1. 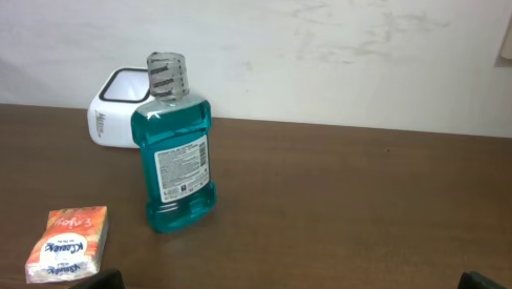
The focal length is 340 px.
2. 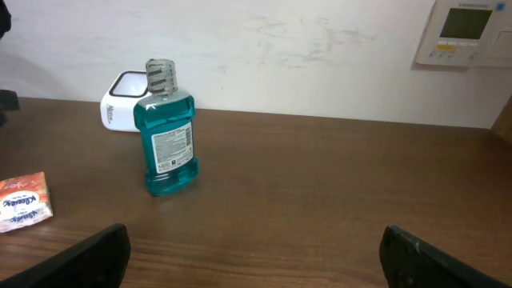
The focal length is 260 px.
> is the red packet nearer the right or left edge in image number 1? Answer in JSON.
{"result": "left"}
